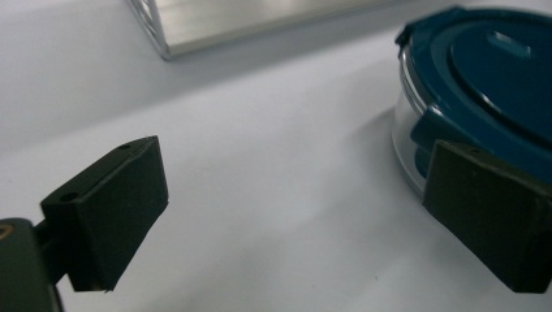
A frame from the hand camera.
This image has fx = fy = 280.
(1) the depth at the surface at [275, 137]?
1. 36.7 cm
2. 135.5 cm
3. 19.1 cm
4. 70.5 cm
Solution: 3
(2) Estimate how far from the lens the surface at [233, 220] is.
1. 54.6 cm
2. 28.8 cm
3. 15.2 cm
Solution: 3
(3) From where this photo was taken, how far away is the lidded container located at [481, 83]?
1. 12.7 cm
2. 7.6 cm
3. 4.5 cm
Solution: 1
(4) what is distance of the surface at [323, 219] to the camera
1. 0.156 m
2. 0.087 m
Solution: 1
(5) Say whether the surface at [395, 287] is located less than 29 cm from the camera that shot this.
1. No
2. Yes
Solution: 2
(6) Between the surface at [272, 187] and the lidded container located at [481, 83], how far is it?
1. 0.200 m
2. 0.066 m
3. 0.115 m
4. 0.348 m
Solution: 3
